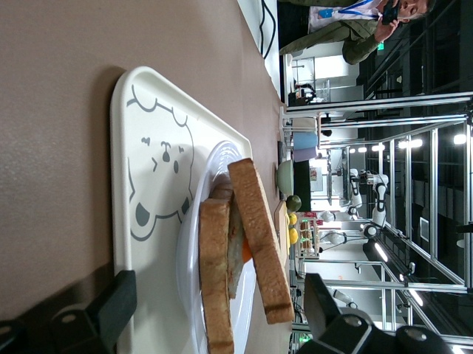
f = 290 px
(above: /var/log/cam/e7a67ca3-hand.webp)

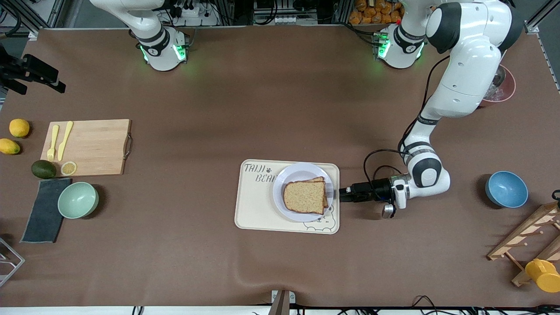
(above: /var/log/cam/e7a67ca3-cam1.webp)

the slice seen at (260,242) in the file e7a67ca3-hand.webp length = 118 mm
